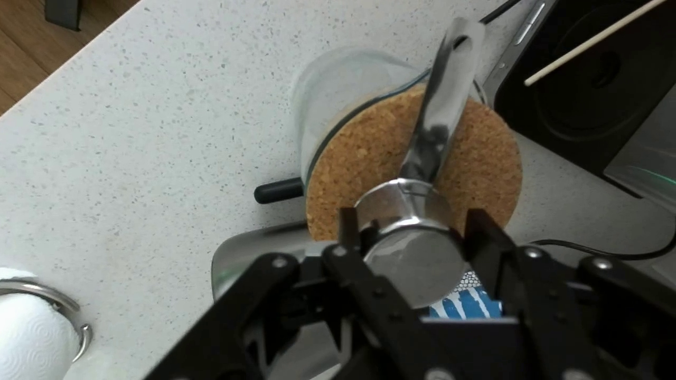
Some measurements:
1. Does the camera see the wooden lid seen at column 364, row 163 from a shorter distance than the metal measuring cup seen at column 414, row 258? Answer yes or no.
no
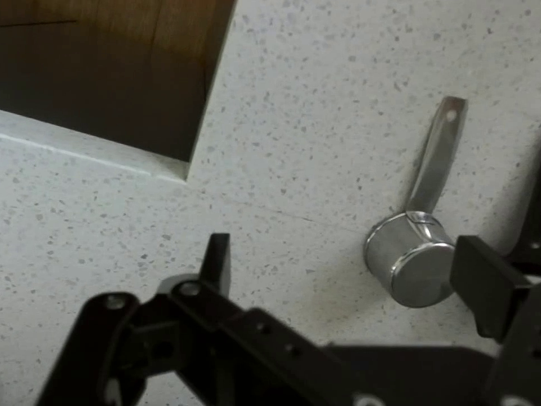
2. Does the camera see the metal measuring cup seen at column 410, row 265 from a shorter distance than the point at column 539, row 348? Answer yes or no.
no
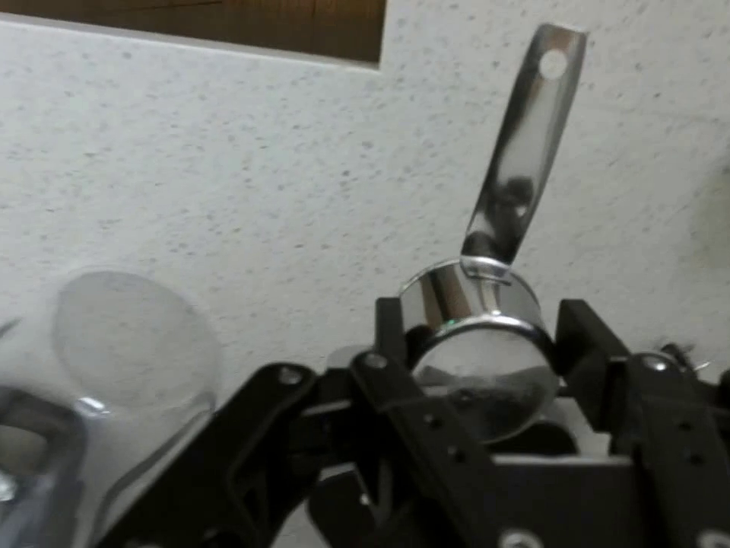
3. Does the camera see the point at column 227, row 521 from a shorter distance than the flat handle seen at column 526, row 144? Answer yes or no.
yes
